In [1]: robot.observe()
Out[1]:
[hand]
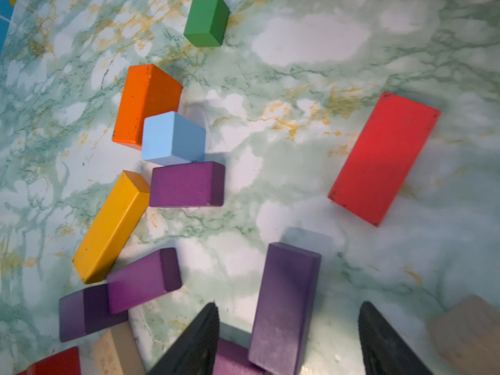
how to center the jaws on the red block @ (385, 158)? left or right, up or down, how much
right: 5.1 cm; up: 4.9 cm
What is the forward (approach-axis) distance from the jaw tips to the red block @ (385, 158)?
4.5 cm
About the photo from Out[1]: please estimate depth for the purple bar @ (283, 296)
12.0 cm
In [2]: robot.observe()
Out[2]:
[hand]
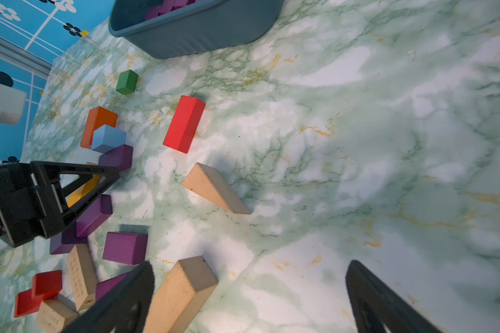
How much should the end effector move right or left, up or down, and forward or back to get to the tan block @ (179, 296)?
left: 5.0 cm; down: 6.7 cm; forward: 2.9 cm
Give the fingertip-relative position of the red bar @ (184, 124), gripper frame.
left: 6.8 cm; up: 2.1 cm; forward: 15.1 cm
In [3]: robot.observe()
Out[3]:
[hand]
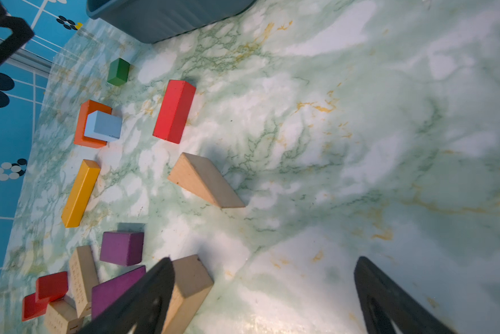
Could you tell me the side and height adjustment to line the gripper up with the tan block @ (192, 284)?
left: 4.8 cm; down: 4.8 cm
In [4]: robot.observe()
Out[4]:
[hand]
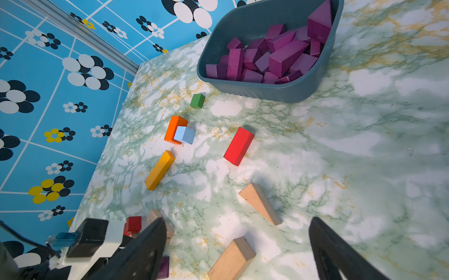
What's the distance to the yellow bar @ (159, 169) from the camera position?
35.8 cm
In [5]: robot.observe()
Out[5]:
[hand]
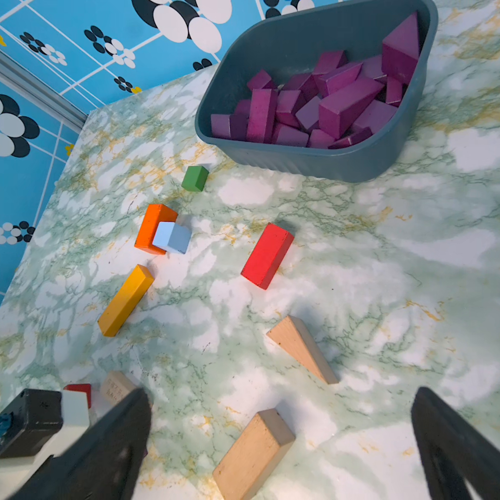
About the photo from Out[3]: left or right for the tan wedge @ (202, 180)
left
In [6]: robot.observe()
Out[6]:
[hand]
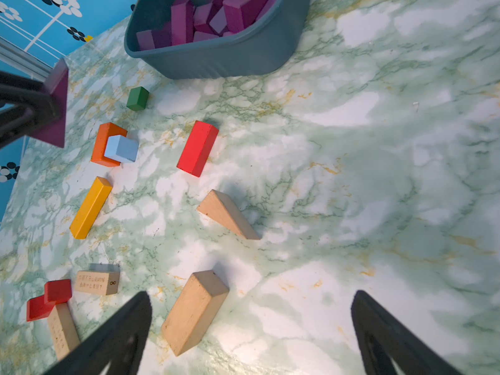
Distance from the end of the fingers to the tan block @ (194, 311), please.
10.7 cm
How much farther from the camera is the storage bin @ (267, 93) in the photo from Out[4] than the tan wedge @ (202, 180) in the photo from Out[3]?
11.6 cm
